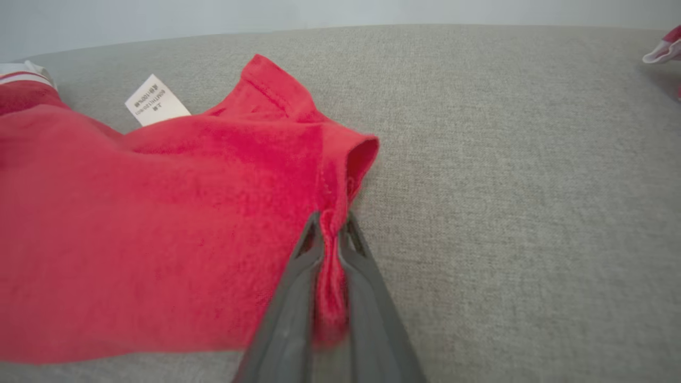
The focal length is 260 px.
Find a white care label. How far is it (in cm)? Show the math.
Location: (155, 105)
Opposite edges: (139, 122), (172, 93)
Apparent size = sqrt((172 - 139)^2 + (122 - 93)^2) = 44 px
Physical size ≈ 2.6 cm
Distance from the camera = focal length * physical size / apparent size = 260 * 2.6 / 44 = 15.4 cm
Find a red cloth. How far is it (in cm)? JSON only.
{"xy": [155, 214], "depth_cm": 10.3}
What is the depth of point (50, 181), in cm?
11.0
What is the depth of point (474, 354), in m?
0.08
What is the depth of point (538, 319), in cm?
8.1
